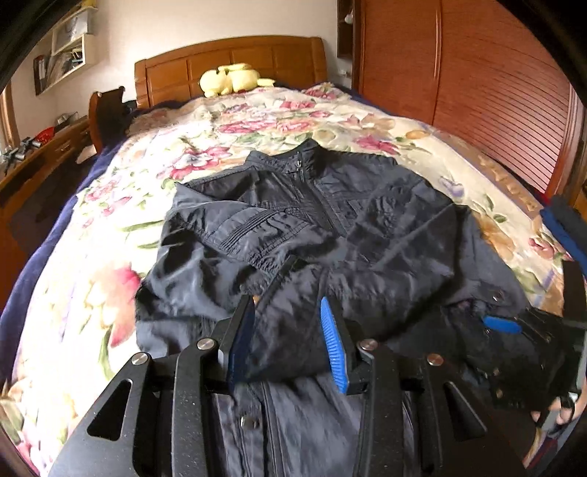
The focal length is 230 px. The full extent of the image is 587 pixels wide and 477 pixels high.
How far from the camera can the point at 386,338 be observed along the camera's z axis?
0.623 feet

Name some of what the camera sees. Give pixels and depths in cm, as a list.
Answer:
- headboard (228, 61): 106.7 cm
- bed (154, 154): 60.4 cm
- plush (231, 83): 102.6 cm

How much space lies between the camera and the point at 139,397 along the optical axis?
0.046m

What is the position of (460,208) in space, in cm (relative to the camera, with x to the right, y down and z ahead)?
(29.5, -6.8, 30.0)

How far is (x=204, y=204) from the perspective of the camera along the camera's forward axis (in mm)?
305

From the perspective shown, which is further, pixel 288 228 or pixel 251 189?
pixel 251 189

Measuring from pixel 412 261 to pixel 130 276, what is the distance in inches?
14.54

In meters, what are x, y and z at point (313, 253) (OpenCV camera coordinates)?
(0.030, 0.007, 0.268)

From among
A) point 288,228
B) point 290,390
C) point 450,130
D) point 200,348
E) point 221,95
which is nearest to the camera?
point 200,348

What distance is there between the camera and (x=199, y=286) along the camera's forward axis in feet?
0.729

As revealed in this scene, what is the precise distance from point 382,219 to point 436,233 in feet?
0.276

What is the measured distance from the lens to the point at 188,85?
1.088 metres

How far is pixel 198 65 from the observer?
40.39 inches

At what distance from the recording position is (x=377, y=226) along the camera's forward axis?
0.304 meters

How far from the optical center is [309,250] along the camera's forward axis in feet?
0.885

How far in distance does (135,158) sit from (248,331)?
0.811 m

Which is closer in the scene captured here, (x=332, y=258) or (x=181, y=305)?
(x=181, y=305)

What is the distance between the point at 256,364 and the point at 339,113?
92.1cm
